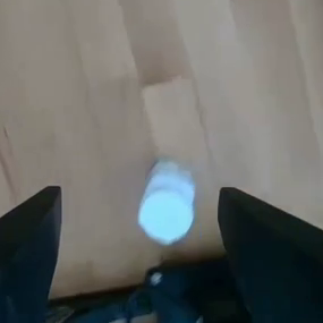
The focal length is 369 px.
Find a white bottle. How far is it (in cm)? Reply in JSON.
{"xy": [168, 203], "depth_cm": 26.9}
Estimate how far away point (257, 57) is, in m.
0.31
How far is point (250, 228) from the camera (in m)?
0.08
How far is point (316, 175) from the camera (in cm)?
31.7
